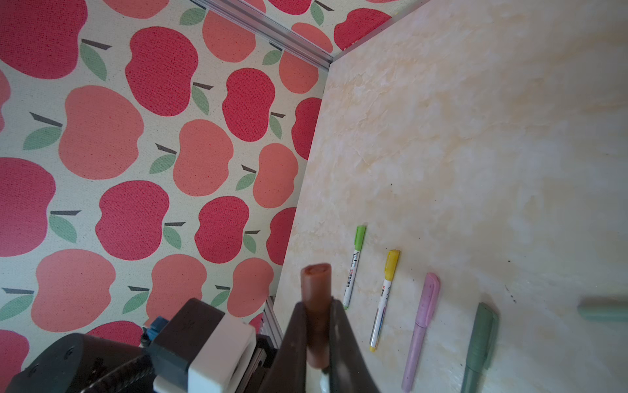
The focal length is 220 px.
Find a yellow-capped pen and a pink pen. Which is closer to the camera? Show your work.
Yellow-capped pen: pixel (393, 254), depth ≈ 31.3 cm
Pink pen: pixel (432, 284), depth ≈ 25.7 cm
Compare the depths: 25.7 < 31.3
Answer: pink pen
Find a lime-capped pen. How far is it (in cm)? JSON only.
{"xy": [360, 231], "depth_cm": 38.2}
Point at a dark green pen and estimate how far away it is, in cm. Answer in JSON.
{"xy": [487, 321], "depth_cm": 20.6}
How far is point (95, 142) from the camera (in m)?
0.478
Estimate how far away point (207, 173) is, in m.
0.588
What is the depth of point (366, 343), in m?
0.337
